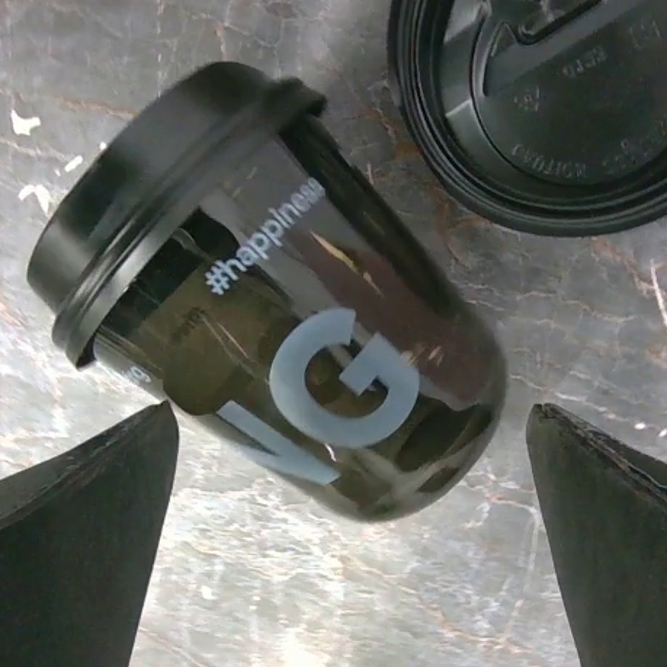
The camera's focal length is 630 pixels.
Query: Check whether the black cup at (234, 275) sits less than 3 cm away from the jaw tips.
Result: no
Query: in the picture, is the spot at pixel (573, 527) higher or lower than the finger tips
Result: In the picture, the spot at pixel (573, 527) appears lower than the finger tips.
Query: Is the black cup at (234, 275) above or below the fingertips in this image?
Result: In the image, the black cup at (234, 275) is above the fingertips.
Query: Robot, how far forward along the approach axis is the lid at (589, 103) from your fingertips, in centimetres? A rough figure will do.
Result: Roughly 7 cm.
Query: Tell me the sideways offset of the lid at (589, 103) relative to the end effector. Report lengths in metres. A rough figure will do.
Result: It's 0.06 m right.
